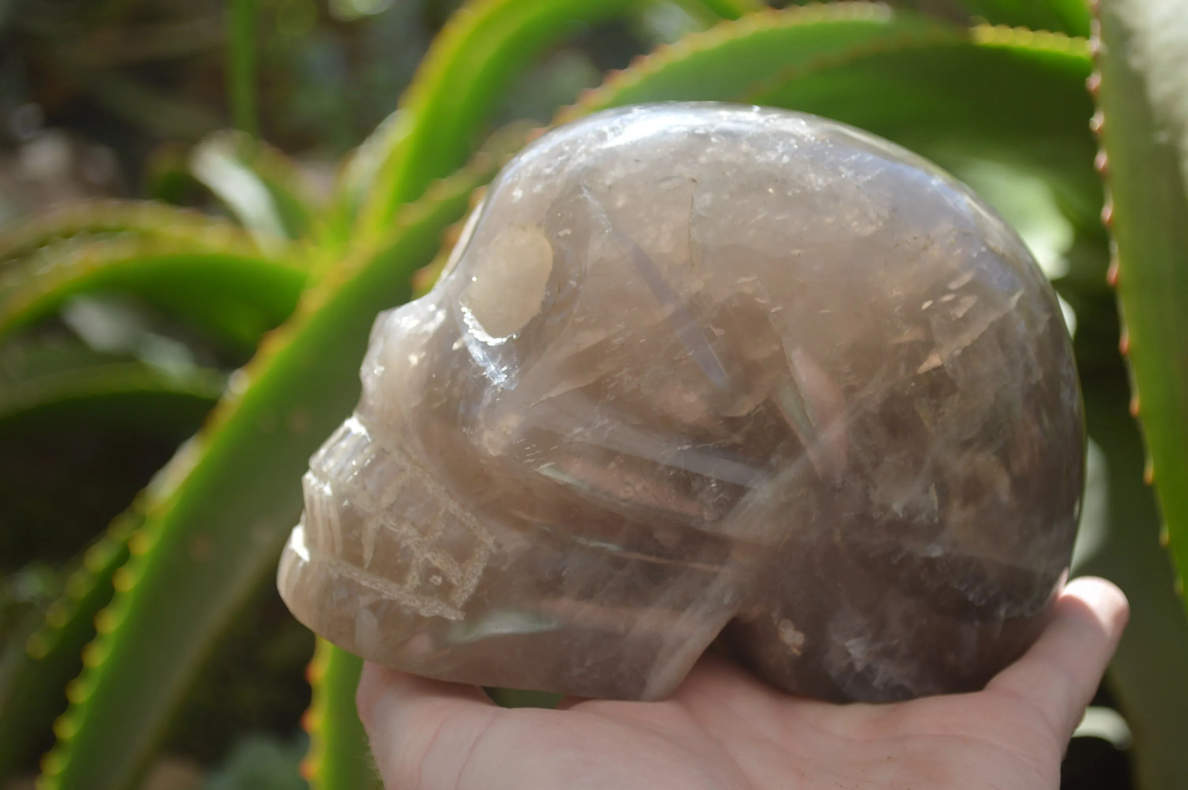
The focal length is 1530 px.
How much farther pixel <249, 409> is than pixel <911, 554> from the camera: 4.2in.
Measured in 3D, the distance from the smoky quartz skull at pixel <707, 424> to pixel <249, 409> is 6.4in.
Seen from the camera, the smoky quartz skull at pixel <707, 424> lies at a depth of 11.8in.
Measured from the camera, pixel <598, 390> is 11.9in away.
